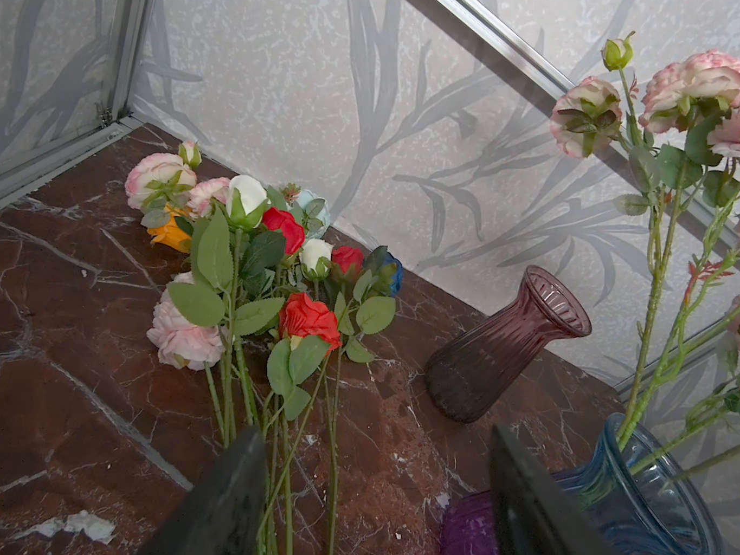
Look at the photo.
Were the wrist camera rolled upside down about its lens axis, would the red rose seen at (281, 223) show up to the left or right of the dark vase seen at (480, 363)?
right
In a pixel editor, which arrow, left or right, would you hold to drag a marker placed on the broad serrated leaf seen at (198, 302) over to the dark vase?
right
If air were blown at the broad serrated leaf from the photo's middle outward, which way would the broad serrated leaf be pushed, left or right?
left
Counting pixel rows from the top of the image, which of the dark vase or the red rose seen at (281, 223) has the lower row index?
the red rose
